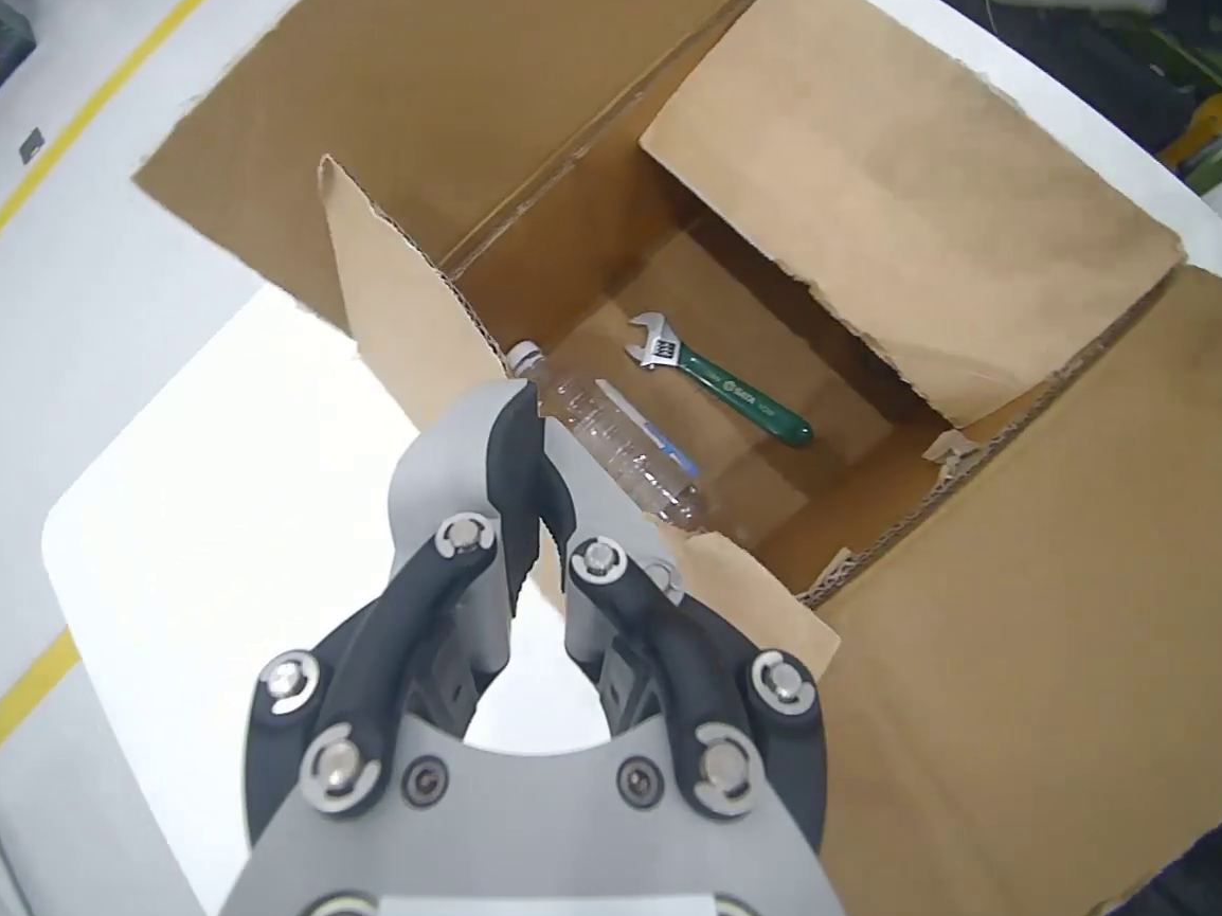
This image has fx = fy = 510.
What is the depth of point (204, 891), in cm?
42.0
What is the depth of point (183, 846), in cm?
43.1
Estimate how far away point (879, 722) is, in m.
0.176
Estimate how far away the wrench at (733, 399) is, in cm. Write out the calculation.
Actual size ≈ 13.6 cm
Edges: (647, 336), (798, 447)
Size in the image = √((798 - 647)² + (447 - 336)²) = 187 px
Distance = focal length · actual size / size in the image = 510 · 13.6 / 187 = 37.1 cm
